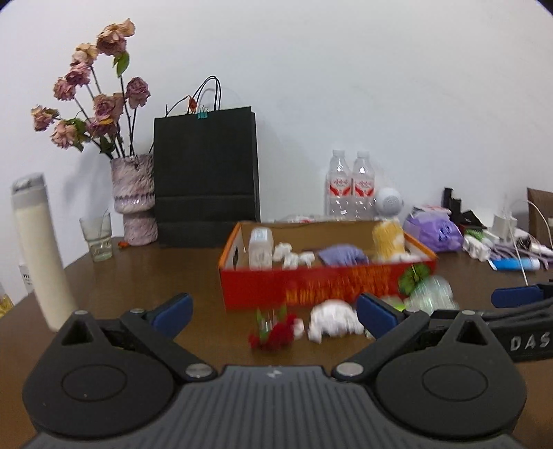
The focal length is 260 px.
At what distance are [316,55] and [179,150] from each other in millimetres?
444

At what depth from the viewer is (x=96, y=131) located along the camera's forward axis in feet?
1.490

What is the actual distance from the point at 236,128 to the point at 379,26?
0.541 m

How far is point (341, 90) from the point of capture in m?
0.607

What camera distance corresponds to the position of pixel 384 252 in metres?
0.412

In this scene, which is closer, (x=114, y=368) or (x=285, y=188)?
(x=114, y=368)

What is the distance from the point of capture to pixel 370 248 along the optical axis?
1.865 feet

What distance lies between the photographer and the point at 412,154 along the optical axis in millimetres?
652

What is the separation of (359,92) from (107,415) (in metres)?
0.757

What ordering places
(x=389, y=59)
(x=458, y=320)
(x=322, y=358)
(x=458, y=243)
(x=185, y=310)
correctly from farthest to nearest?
(x=389, y=59)
(x=458, y=243)
(x=322, y=358)
(x=185, y=310)
(x=458, y=320)

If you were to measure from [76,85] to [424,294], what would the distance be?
76.3cm

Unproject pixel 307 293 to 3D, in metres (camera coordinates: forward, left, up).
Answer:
(0.348, -0.044, -0.086)

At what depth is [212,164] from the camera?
0.564 m

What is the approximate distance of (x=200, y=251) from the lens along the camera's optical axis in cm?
58.7

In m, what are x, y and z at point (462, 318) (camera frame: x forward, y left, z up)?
(0.075, -0.071, -0.033)

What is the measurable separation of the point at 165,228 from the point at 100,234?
6.80 inches

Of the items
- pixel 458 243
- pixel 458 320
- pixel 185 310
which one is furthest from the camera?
pixel 458 243

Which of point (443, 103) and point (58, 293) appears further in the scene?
point (443, 103)

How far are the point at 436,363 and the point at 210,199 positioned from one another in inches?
22.72

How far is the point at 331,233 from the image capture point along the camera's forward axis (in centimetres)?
55.9

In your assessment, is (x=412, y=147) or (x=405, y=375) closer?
(x=405, y=375)

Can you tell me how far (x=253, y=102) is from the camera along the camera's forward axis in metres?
0.624

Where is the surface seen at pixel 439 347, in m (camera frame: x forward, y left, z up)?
(0.061, -0.049, -0.035)
